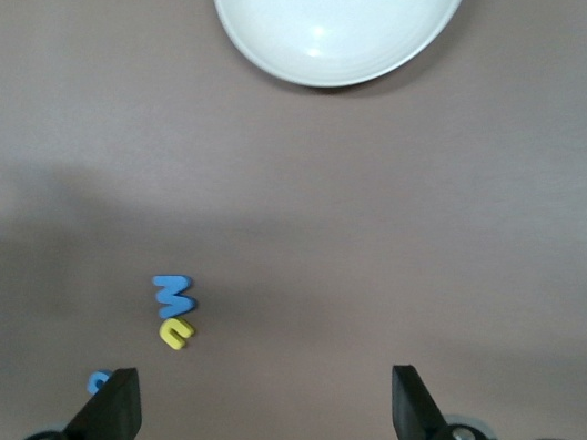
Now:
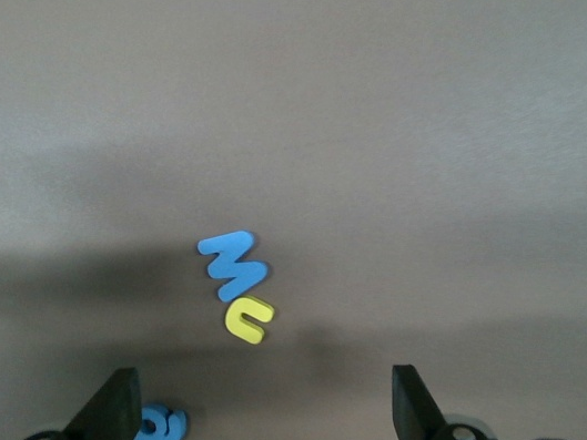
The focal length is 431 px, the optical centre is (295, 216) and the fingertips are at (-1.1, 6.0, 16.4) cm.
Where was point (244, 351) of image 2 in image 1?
[168, 352]
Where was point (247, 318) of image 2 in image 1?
[174, 332]
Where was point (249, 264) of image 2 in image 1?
[183, 298]
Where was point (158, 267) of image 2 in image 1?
[116, 286]
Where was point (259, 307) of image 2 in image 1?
[183, 327]
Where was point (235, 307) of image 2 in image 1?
[167, 323]
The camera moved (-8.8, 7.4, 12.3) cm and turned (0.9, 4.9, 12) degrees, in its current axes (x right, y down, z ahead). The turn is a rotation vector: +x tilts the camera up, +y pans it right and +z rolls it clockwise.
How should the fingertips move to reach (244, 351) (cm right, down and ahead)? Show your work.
Match in image 1: (168, 352)
Lens distortion: small
Corrected for the turn = (168, 352) rotated by (-0.9, -4.9, -12) degrees = (159, 391)
Parallax in x = 159 - 244 = -85 px
Pixels from centre = 159 - 295 = -136 px
Depth = (focal length * move right - pixels from centre * move ahead) / parallax = (431 * (-8.8) - (-136) * 12.3) / (-85) = (-3792.8 - (-1672.8)) / (-85) = -2120 / (-85) = 24.9 cm
Right of the camera = (x - centre x) * depth / focal length = (244 - 295) * 24.9 / 431 = -2.9 cm
Down from the camera = (y - centre y) * depth / focal length = (351 - 216) * 24.9 / 431 = 7.8 cm
From the fingertips = (right, down, depth) - fingertips = (-2.9, 7.8, 24.9) - (-1.1, 6.0, 16.4) = (-1.8, 1.8, 8.5) cm
Between the fingers? no
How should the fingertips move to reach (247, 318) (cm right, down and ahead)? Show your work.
Match in image 1: (174, 332)
Lens distortion: small
Corrected for the turn = (174, 332) rotated by (-0.9, -4.9, -12) degrees = (161, 370)
Parallax in x = 161 - 247 = -86 px
Pixels from centre = 161 - 295 = -134 px
Depth = (focal length * move right - pixels from centre * move ahead) / parallax = (431 * (-8.8) - (-134) * 12.3) / (-86) = (-3792.8 - (-1648.2)) / (-86) = -2144.6 / (-86) = 24.9 cm
Right of the camera = (x - centre x) * depth / focal length = (247 - 295) * 24.9 / 431 = -2.8 cm
Down from the camera = (y - centre y) * depth / focal length = (318 - 216) * 24.9 / 431 = 5.9 cm
From the fingertips = (right, down, depth) - fingertips = (-2.8, 5.9, 24.9) - (-1.1, 6.0, 16.4) = (-1.7, -0.1, 8.5) cm
Between the fingers? no
